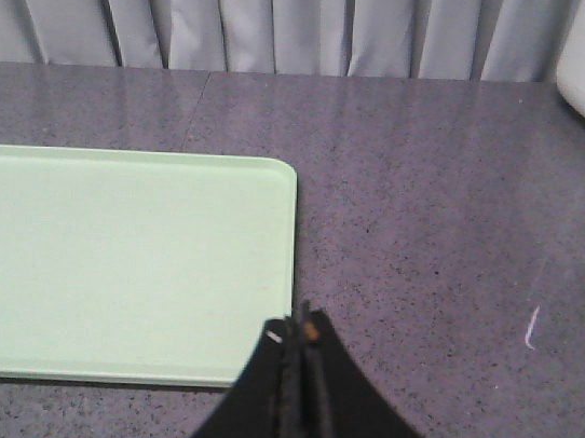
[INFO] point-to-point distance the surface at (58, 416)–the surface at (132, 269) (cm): 12.4
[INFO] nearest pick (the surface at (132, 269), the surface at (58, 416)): surface at (58, 416)
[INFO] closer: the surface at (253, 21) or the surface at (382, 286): surface at (382, 286)
